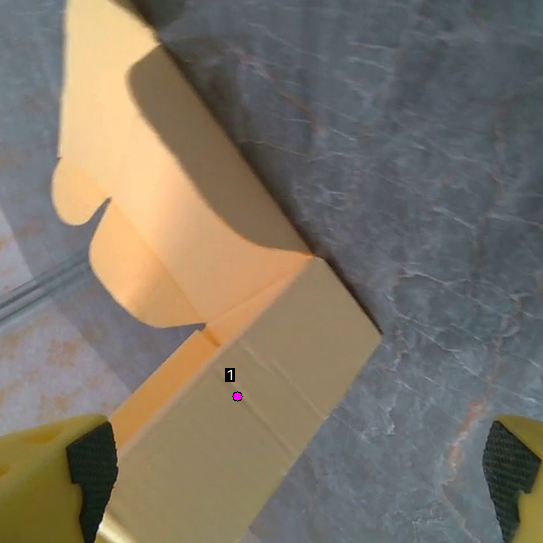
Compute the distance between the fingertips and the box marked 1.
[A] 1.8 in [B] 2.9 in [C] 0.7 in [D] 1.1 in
[A]
